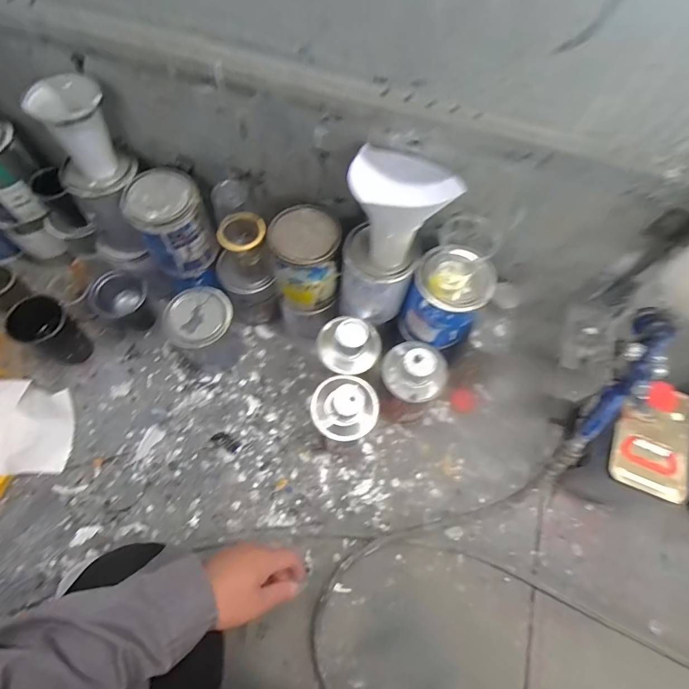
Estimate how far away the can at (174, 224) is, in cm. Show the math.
Endpoints: (141, 173), (210, 269)
Actual size ≈ 18.8 cm
Apparent size = √((210 - 141)² + (269 - 173)²) = 118 px
Focal length ≈ 410 px
Distance from the camera = focal length × actual size / apparent size = 410 × 18.8 / 118 = 65.3 cm
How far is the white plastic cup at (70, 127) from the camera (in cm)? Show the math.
Endpoints: (30, 86), (114, 175)
Actual size ≈ 17.0 cm
Apparent size = √((114 - 30)² + (175 - 86)²) = 122 px
Distance from the camera = focal length × actual size / apparent size = 410 × 17.0 / 122 = 57.1 cm
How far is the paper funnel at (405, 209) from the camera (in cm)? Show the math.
Endpoints: (450, 172), (372, 264)
Actual size ≈ 15.7 cm
Apparent size = √((450 - 372)² + (264 - 172)²) = 121 px
Distance from the camera = focal length × actual size / apparent size = 410 × 15.7 / 121 = 53.2 cm
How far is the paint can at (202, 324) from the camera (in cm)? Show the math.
Endpoints: (208, 286), (208, 372)
Actual size ≈ 15.3 cm
Apparent size = 372 - 286 = 86 px
Distance from the camera = focal length × actual size / apparent size = 410 × 15.3 / 86 = 72.9 cm
